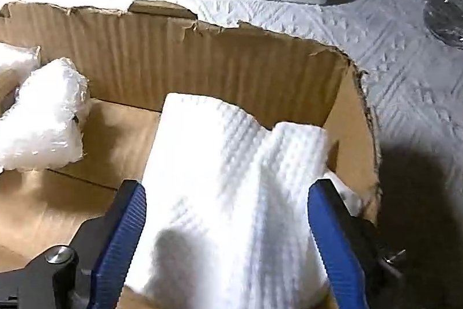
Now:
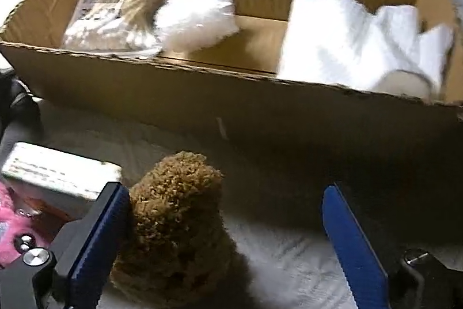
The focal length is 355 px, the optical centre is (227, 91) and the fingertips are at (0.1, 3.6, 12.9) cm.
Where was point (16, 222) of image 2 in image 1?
out of view
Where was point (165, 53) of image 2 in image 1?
[14, 169]
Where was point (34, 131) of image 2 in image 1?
out of view
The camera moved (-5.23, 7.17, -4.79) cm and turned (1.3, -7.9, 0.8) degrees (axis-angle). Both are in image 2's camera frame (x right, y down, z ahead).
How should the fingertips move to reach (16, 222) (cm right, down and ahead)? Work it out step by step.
Match in image 1: out of view, so can't triangulate
Estimated depth ≈ 15.0 cm
Right of the camera ≈ -10.8 cm
Down from the camera ≈ 6.7 cm
Offset = (right, down, depth) - fingertips = (-10.8, 6.7, 15.0) - (0.1, 3.6, 12.9) = (-10.9, 3.1, 2.1) cm
Between the fingers? no
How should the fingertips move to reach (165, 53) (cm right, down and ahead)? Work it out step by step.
Match in image 1: (14, 169)
Lens distortion: large, but it mostly cancels out here
Corrected for the turn = (14, 169) rotated by (-1.3, 7.9, -0.8) degrees = (76, 174)
Disparity in y = 174 - 53 = 121 px
Pixels from centre = 174 - 91 = 83 px
Depth = (focal length × move down - pixels from centre × move ahead) / disparity = (355 × 7.17 - 83 × (-4.79)) / 121 = (2545.35 - (-397.57)) / 121 = 2942.92 / 121 = 24.3 cm
Right of the camera = (x - centre x) × depth / focal length = (165 - 227) × 24.3 / 355 = -4.2 cm
Down from the camera = (y - centre y) × depth / focal length = (53 - 91) × 24.3 / 355 = -2.6 cm
Offset = (right, down, depth) - fingertips = (-4.2, -2.6, 24.3) - (0.1, 3.6, 12.9) = (-4.3, -6.2, 11.4) cm
Between the fingers? no
